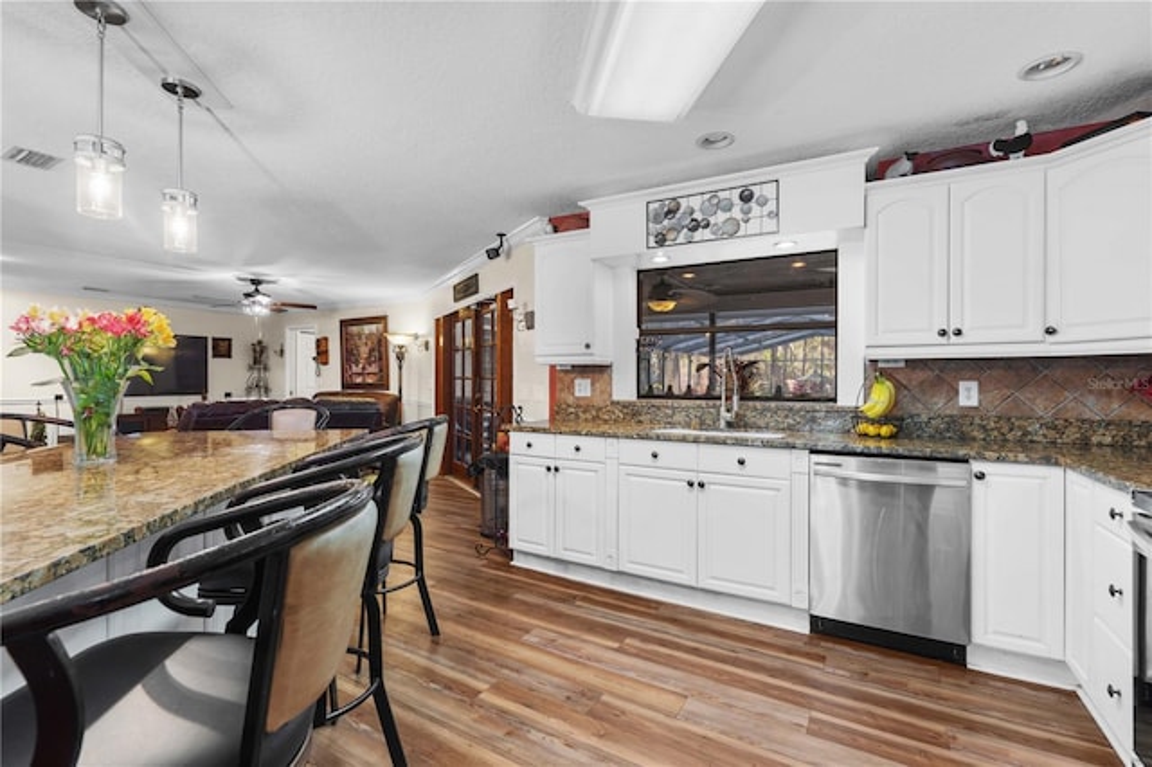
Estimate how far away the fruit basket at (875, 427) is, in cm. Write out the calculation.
Edge pixels: (852, 426), (899, 429)
True size ≈ 24.0 cm
Apparent size = √((899 − 852)² + (429 − 426)²) = 47 px
Focal length ≈ 540 px
Distance = focal length × true size ÷ apparent size = 540 × 24.0 ÷ 47 = 275.7 cm
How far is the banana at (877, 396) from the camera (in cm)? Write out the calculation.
Edge pixels: (889, 378), (870, 419)
True size ≈ 23.0 cm
Apparent size = √((889 − 870)² + (419 − 378)²) = 45 px
Distance = focal length × true size ÷ apparent size = 540 × 23.0 ÷ 45 = 276.0 cm
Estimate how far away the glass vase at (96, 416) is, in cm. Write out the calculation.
Edge pixels: (91, 381), (91, 465)
True size ≈ 24.5 cm
Apparent size = 465 − 381 = 84 px
Distance = focal length × true size ÷ apparent size = 540 × 24.5 ÷ 84 = 157.5 cm
